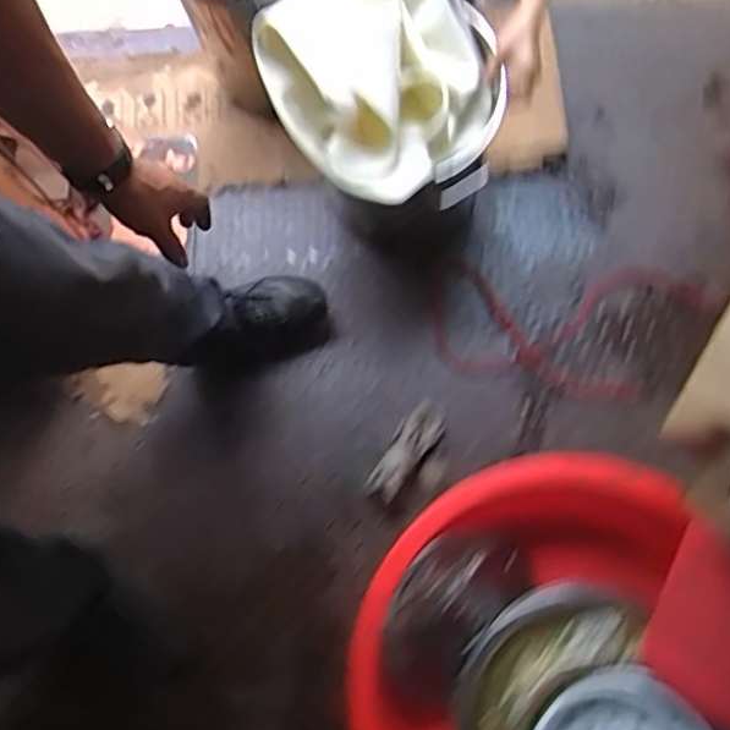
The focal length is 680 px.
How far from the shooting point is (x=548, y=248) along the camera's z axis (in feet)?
4.16

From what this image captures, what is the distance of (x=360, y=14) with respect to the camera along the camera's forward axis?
3.242 feet

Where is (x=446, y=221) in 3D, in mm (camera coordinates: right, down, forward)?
(151, -264, 1262)

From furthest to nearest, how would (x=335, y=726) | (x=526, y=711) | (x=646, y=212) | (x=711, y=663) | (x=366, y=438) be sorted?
(x=646, y=212) → (x=366, y=438) → (x=335, y=726) → (x=526, y=711) → (x=711, y=663)

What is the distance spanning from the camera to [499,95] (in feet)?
3.36

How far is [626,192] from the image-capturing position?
51.92 inches

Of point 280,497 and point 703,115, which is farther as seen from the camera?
point 703,115

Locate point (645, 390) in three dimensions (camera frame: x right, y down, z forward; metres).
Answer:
(0.470, 0.043, 1.146)

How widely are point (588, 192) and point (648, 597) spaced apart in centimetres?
71.5

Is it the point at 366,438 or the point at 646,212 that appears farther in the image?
the point at 646,212

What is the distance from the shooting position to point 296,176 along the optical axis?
129.4cm

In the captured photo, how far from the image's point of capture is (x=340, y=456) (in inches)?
46.40

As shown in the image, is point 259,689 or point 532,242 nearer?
point 259,689

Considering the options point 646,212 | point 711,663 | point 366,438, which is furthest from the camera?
point 646,212

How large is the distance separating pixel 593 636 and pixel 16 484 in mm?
916

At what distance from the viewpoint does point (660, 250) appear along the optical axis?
4.213 ft

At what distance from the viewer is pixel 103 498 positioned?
114.1 centimetres

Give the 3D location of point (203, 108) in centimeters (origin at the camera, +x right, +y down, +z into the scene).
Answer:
(-31.5, -50.1, 133.9)

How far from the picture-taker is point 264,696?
106.4 cm

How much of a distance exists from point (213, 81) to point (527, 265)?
70.9cm

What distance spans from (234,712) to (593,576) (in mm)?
585

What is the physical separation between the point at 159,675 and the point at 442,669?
0.45 metres

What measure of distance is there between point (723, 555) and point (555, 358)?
49.2 cm
